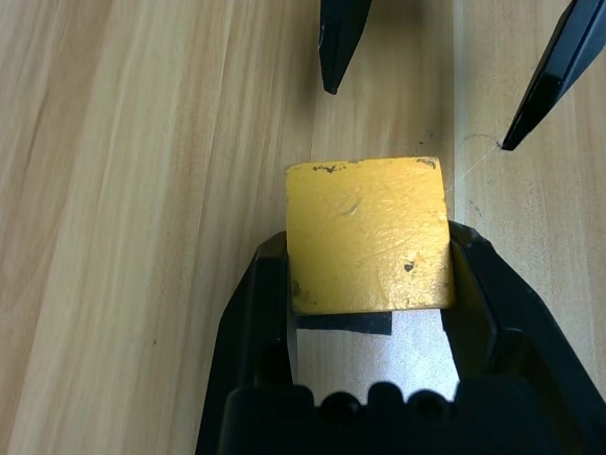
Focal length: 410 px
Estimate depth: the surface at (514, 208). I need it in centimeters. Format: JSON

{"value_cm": 22.0}

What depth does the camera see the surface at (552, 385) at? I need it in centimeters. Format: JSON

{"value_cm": 6.9}

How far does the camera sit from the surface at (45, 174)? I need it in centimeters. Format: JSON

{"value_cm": 24.0}

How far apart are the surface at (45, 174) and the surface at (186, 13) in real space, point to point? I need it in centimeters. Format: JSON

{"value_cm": 13.2}

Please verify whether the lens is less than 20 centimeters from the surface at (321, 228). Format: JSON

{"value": true}

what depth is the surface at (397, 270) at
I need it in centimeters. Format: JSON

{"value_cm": 10.7}

